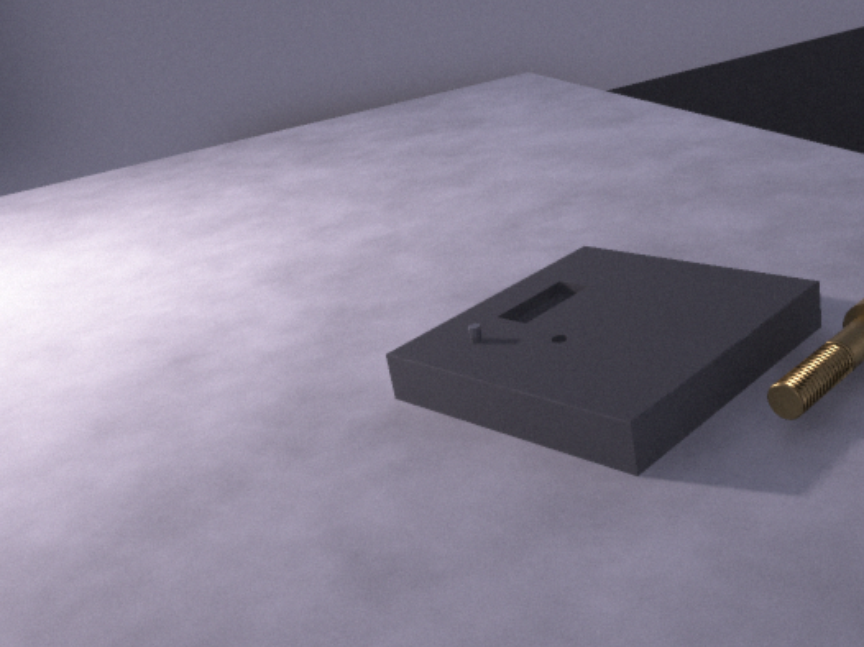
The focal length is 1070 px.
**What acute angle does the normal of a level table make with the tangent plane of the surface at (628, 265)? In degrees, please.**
90

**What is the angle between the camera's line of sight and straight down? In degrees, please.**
68

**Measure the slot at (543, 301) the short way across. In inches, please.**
0.7

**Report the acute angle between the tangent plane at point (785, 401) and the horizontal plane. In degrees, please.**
90

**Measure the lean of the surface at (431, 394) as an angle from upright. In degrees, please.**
0

